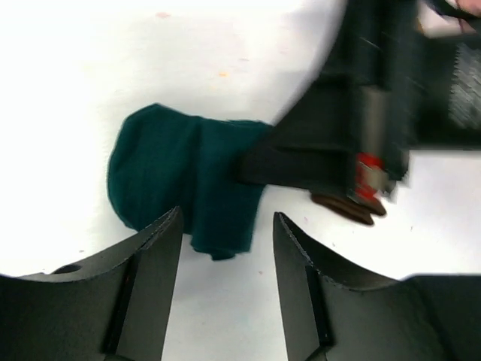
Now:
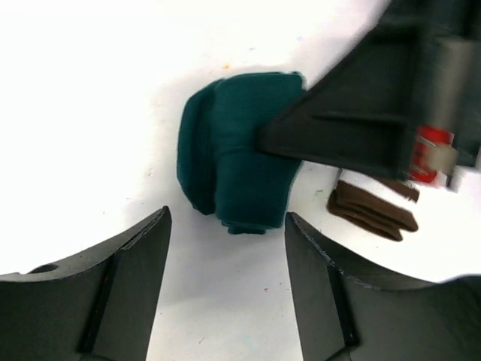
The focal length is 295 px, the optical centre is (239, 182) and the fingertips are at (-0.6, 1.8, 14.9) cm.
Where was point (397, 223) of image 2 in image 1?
[367, 209]
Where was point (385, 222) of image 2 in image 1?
[358, 208]
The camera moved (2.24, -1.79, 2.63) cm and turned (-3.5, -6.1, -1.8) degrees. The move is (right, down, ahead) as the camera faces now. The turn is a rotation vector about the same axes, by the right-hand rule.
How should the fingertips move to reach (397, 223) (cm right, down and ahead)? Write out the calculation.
Same point in image 1: (367, 209)
Lens distortion: small
With the camera's turn undone = (367, 209) rotated by (3.5, 6.1, 1.8) degrees = (405, 197)
Shift in y = 197 - 223 = -26 px
Pixels from centre = 197 - 182 = 15 px
Depth = (focal length * move down - pixels from centre * move ahead) / shift = (295 * (-1.79) - 15 * 2.63) / (-26) = (-528.05 - 39.45) / (-26) = -567.5 / (-26) = 21.8 cm
Right of the camera = (x - centre x) * depth / focal length = (397 - 239) * 21.8 / 295 = 11.7 cm
Down from the camera = (y - centre y) * depth / focal length = (223 - 182) * 21.8 / 295 = 3.0 cm
Offset = (right, down, depth) - fingertips = (11.7, 3.0, 21.8) - (-0.6, 1.8, 14.9) = (12.3, 1.2, 6.9) cm
Would closing now pinch that exact spot? no
